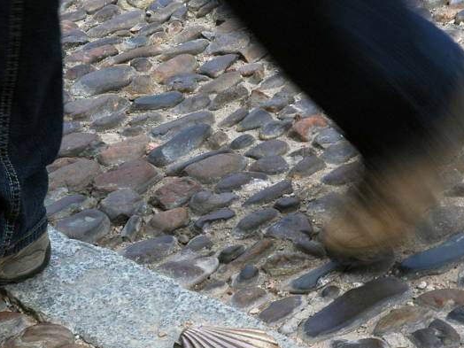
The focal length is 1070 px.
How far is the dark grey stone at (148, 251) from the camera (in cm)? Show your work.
Edges: (123, 256), (176, 239)
Actual size ≈ 13.9 cm
Size in pixels = √((176 − 123)² + (256 − 239)²) = 56 px
Depth = focal length × actual size ÷ size in pixels = 1070 × 13.9 ÷ 56 = 265.6 cm
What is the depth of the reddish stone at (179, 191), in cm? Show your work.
Edges: (156, 207), (193, 179)
Actual size ≈ 12.6 cm
Size in pixels = √((193 − 156)² + (207 − 179)²) = 46 px
Depth = focal length × actual size ÷ size in pixels = 1070 × 12.6 ÷ 46 = 293.1 cm
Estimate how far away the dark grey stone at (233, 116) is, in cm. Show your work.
Edges: (218, 127), (248, 108)
Actual size ≈ 11.0 cm
Size in pixels = √((248 − 218)² + (127 − 108)²) = 36 px
Depth = focal length × actual size ÷ size in pixels = 1070 × 11.0 ÷ 36 = 326.9 cm
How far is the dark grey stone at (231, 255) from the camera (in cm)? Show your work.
Edges: (218, 260), (245, 247)
Actual size ≈ 7.2 cm
Size in pixels = √((245 − 218)² + (260 − 247)²) = 30 px
Depth = focal length × actual size ÷ size in pixels = 1070 × 7.2 ÷ 30 = 256.8 cm
